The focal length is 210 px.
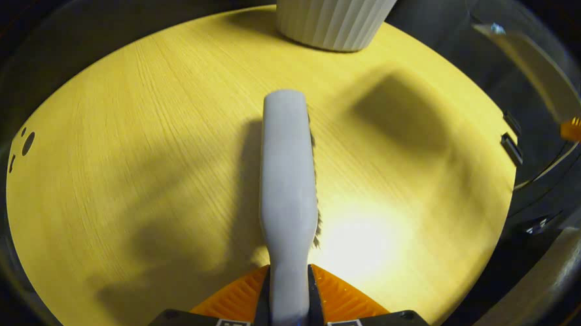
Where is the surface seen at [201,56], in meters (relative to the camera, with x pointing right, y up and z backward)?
(-0.114, 0.160, -0.223)

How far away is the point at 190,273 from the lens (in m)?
0.130

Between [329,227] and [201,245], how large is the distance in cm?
10.5

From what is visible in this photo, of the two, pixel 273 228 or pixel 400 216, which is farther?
pixel 400 216

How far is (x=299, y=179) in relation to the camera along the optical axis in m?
0.110

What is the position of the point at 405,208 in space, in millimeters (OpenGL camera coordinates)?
(112, -49, -177)

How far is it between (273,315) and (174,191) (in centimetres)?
13.2

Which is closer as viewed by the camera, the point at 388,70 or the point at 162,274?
the point at 162,274

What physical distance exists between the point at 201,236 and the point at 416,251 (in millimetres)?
197

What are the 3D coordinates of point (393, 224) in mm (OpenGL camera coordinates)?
(96, -63, -169)

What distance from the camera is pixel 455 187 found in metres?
0.194

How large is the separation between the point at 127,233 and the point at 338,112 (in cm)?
24.6

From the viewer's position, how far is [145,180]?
15.3 cm

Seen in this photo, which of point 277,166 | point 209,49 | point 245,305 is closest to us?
point 245,305

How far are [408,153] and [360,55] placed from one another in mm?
188

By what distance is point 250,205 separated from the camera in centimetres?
16.0

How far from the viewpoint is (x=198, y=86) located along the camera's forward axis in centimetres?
20.4

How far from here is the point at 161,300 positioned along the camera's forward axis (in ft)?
0.371

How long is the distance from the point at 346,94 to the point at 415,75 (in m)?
0.160

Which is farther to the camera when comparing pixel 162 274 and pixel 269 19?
pixel 269 19

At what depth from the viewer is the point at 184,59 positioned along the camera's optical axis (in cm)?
21.7

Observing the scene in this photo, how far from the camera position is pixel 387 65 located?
26.6 cm

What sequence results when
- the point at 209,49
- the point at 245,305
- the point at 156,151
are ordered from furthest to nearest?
the point at 209,49 > the point at 156,151 > the point at 245,305
